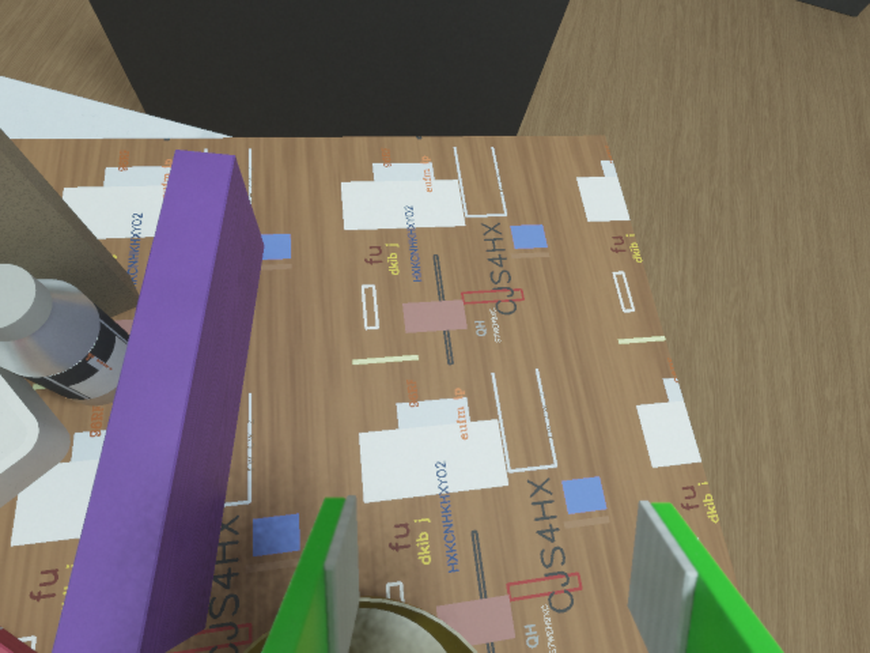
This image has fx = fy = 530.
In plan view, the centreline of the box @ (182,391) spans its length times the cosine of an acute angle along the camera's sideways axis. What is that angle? around 89°
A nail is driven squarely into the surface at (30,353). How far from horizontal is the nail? around 27°
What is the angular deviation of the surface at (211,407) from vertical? around 0°
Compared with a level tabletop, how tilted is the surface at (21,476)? around 90°
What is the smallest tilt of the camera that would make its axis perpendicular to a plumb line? around 67°
